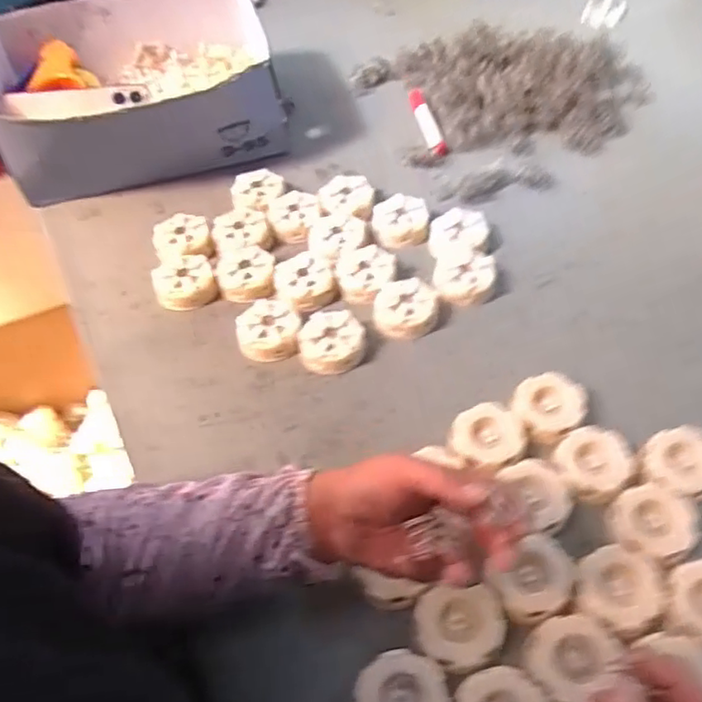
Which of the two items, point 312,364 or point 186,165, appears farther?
point 186,165

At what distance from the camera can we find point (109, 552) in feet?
1.41

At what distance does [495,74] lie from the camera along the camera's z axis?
868 millimetres

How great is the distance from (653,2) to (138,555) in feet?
3.63

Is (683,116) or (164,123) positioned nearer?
(164,123)

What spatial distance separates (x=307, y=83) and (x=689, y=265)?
0.53 meters

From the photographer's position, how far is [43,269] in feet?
3.45

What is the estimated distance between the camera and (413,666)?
41.2 centimetres

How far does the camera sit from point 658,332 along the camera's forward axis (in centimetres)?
60.8

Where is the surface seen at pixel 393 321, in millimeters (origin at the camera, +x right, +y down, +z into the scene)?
(43, -29, 621)

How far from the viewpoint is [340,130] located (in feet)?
2.83

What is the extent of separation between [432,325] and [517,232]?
0.18 m

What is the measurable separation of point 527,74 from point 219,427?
24.23 inches

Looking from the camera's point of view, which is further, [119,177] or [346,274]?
[119,177]

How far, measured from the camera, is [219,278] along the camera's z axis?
66.5cm

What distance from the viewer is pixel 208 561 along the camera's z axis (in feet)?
1.40

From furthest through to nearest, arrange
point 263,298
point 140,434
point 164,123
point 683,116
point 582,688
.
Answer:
1. point 683,116
2. point 164,123
3. point 263,298
4. point 140,434
5. point 582,688

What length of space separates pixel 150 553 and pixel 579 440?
350 millimetres

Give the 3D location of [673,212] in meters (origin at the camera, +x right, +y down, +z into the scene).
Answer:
(0.364, -0.156, 0.688)

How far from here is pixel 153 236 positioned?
0.72m

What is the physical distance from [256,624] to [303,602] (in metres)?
0.04

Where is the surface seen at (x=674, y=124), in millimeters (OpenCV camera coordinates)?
(428, -299, 812)

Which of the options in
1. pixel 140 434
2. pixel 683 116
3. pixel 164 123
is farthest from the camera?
pixel 683 116
